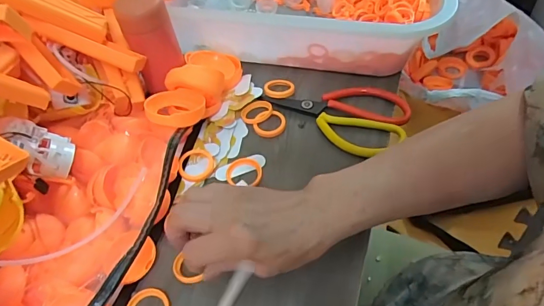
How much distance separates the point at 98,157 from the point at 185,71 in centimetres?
11.9

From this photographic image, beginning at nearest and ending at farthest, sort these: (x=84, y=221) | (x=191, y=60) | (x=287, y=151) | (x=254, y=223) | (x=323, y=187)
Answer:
(x=254, y=223) → (x=323, y=187) → (x=84, y=221) → (x=287, y=151) → (x=191, y=60)

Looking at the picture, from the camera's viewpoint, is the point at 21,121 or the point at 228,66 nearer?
the point at 21,121

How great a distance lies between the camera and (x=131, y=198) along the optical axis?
340mm

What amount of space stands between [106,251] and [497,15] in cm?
67.1

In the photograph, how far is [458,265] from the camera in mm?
449

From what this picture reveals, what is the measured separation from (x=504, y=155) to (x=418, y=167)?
66mm

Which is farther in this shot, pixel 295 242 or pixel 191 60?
pixel 191 60

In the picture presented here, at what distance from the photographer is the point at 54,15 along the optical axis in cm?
36.3

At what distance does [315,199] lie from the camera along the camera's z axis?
299 millimetres

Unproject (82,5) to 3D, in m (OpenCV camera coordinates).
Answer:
(-0.192, -0.149, 0.395)

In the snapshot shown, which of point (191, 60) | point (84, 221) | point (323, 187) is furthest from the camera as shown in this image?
point (191, 60)

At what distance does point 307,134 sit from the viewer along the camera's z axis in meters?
0.416

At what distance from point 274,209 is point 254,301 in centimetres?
7.6

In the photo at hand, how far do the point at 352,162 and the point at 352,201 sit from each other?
96 millimetres

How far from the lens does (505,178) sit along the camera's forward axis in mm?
299

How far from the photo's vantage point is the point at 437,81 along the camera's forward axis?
807 mm

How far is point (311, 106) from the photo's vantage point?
42.6 centimetres

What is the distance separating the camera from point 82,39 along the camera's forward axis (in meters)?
0.375

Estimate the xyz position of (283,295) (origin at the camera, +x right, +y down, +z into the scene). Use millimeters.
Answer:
(9, 111, 305)

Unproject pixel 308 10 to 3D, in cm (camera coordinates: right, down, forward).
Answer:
(5.2, -20.2, 55.3)

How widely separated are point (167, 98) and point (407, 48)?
10.00 inches

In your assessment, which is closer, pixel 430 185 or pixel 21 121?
pixel 430 185
